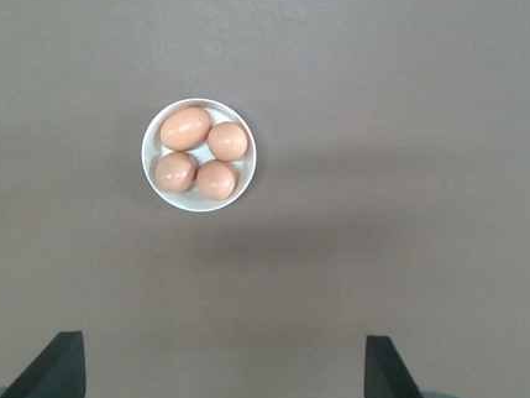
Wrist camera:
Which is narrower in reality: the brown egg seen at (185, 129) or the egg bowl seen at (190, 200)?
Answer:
the brown egg
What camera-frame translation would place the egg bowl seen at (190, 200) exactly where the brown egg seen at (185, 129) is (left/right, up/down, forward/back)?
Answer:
left by 0.3 cm, then up by 7.6 cm, then back by 1.4 cm
